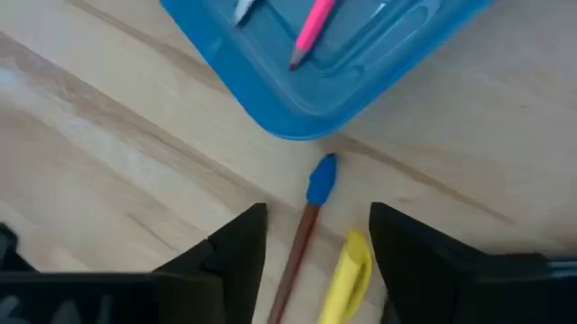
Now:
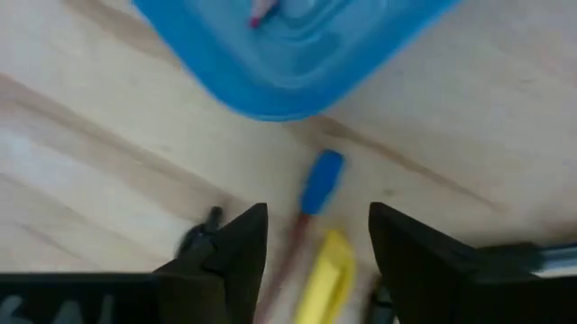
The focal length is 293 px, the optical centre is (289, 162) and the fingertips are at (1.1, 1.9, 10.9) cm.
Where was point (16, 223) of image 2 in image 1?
[124, 213]
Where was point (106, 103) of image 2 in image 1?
[190, 127]
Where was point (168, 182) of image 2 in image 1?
[227, 184]
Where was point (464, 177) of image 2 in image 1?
[471, 190]
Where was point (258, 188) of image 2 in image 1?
[292, 190]
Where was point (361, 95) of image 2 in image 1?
[377, 122]
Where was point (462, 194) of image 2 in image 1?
[469, 205]
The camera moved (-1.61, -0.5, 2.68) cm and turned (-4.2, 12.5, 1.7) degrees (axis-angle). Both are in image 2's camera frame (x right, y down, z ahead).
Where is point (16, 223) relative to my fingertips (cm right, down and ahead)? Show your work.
In image 1: (124, 213)
Lens distortion: small
With the camera's turn undone = (124, 213) rotated by (4.2, -12.5, -1.7) degrees = (31, 204)
Parallax in y = 204 - 223 = -19 px
Pixels from centre = 204 - 162 = 42 px
Depth = (focal length * move down - pixels from centre * move ahead) / parallax = (293 * (-0.5) - 42 * 2.68) / (-19) = (-146.5 - 112.56) / (-19) = -259.06 / (-19) = 13.6 cm
Right of the camera = (x - centre x) * depth / focal length = (16 - 289) * 13.6 / 293 = -12.7 cm
Down from the camera = (y - centre y) * depth / focal length = (223 - 162) * 13.6 / 293 = 2.8 cm
Offset = (right, down, depth) - fingertips = (-12.7, 2.8, 13.6) - (1.1, 1.9, 10.9) = (-13.8, 0.9, 2.7) cm
Between the fingers? no
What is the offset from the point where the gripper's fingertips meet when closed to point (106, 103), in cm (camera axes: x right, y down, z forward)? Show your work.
In image 1: (190, 127)
Lens distortion: small
With the camera's turn undone = (190, 127) rotated by (4.2, -12.5, -1.7) degrees = (108, 104)
Parallax in x = 108 - 106 = 2 px, too small to triangulate
Depth by eye: about 11.1 cm
Right of the camera = (x - centre x) * depth / focal length = (106 - 289) * 11.1 / 293 = -6.9 cm
Down from the camera = (y - centre y) * depth / focal length = (103 - 162) * 11.1 / 293 = -2.2 cm
Offset = (right, down, depth) - fingertips = (-6.9, -2.2, 11.1) - (1.1, 1.9, 10.9) = (-8.0, -4.1, 0.2) cm
Between the fingers? no
